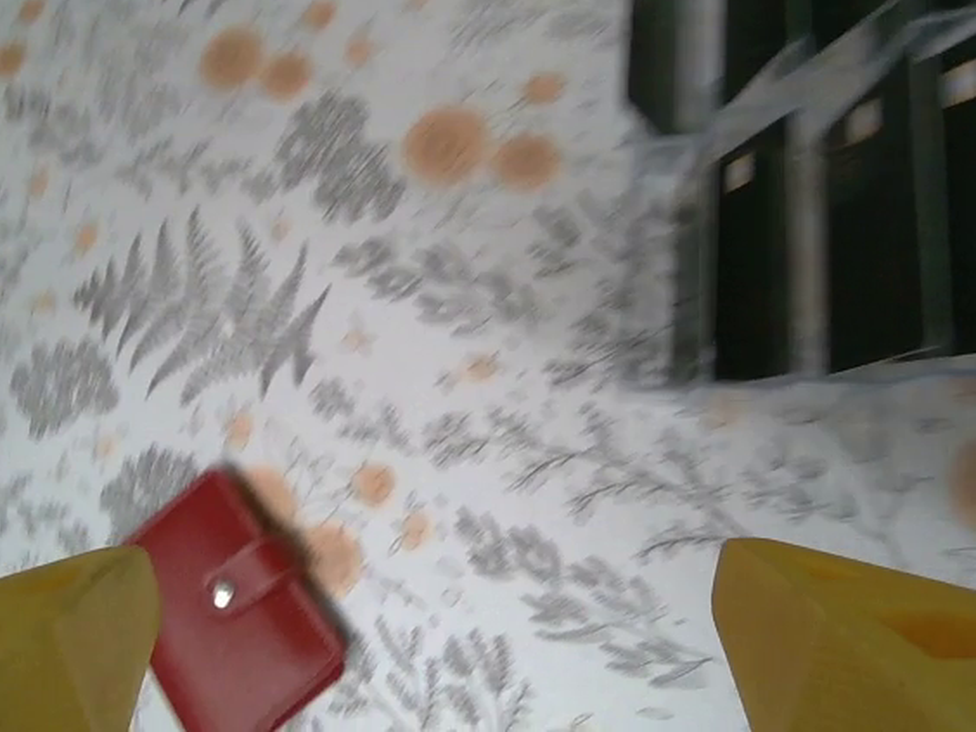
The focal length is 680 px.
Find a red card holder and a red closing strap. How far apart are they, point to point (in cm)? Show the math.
Red card holder: at (246, 649), depth ≈ 28.0 cm
Red closing strap: at (262, 566), depth ≈ 28.2 cm
Offset in the image plane ≈ 3.5 cm
Depth offset = 28.2 - 28.0 = 0.2 cm
Total distance = √(offset in the image plane² + depth offset²) = √(3.5² + 0.2²) = 3.5 cm
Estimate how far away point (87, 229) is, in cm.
38.4
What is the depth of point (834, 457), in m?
0.25
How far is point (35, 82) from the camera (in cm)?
42.9
